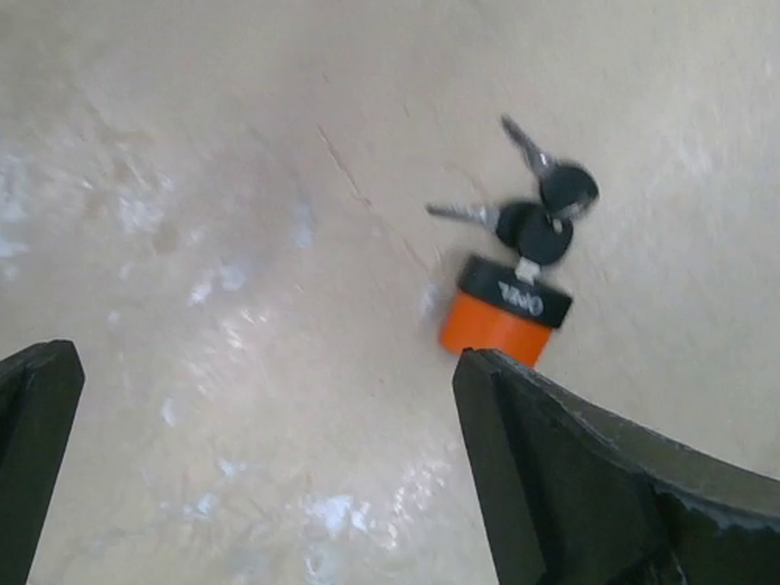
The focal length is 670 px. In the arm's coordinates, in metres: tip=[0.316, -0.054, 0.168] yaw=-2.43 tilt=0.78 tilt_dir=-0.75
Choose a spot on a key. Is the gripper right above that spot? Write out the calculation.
Key: pixel (569, 185)
Where the gripper would land: (317, 283)
Offset right in the picture ~ 0.109 m
Offset up in the picture ~ 0.044 m
Picture right, in the arm's axes = (cos(yaw), sin(yaw)) = (cos(-2.43), sin(-2.43)) = (-0.757, -0.653)
Picture up, in the arm's axes = (-sin(yaw), cos(yaw)) = (0.653, -0.757)
Move = offset right * picture right + offset up * picture up = 0.109 * (-0.757, -0.653) + 0.044 * (0.653, -0.757) = (-0.054, -0.104) m
New position = tip + move = (0.316, -0.054) + (-0.054, -0.104) = (0.262, -0.158) m
Distance to move = sqrt((-0.054)**2 + (-0.104)**2) = 0.117 m
Lined up (within 0.02 m)? 0.117 >= 0.02, so no
